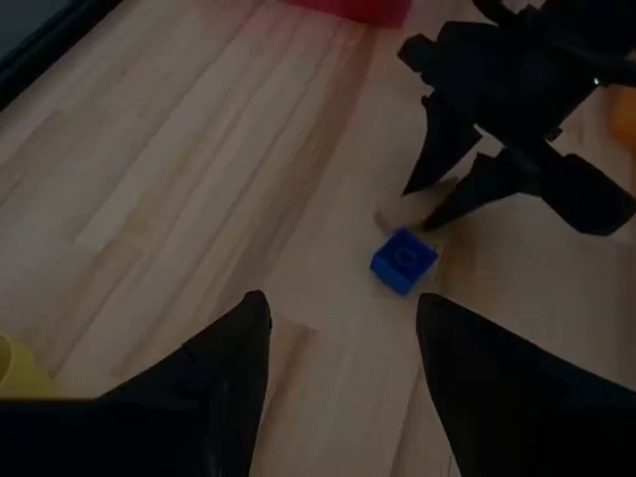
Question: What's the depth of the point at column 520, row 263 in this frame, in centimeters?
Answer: Roughly 32.1 cm.

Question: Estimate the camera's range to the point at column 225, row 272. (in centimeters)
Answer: Roughly 29.9 cm.

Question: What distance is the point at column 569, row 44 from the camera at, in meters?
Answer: Roughly 0.233 m.

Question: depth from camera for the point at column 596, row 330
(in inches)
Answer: Roughly 11.7 in.

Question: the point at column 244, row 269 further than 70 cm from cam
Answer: No.

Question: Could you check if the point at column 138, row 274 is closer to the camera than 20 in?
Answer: Yes.

